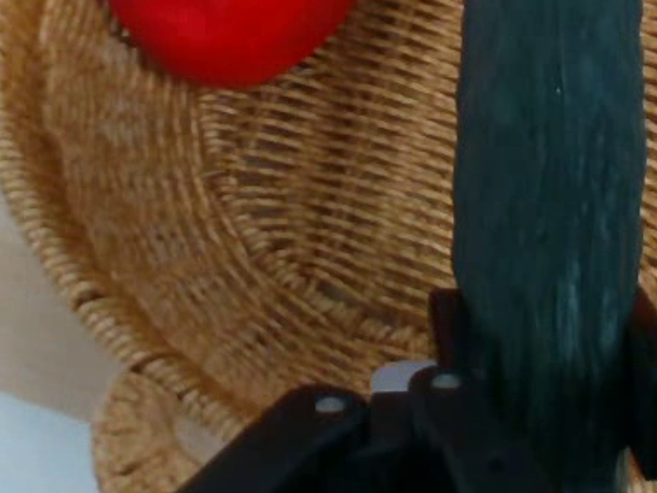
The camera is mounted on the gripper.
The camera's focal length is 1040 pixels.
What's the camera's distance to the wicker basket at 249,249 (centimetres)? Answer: Roughly 32.0 centimeters
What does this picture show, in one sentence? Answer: It shows a robot gripper at a long dark green vegetable over a woven basket that also has a rounded red item in it.
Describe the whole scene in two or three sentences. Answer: A woven tan basket fills most of the view, with a shiny, rounded red object at the top left. A long, dark green object that looks like a cucumber runs down the right side, between dark gripper parts. A pale surface shows at the lower left.
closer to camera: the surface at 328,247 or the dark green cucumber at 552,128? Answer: The dark green cucumber at 552,128
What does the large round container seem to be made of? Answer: Woven wicker or rattan
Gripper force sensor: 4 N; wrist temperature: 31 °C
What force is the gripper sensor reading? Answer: 4 N
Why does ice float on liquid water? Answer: Ice is less dense than liquid water.
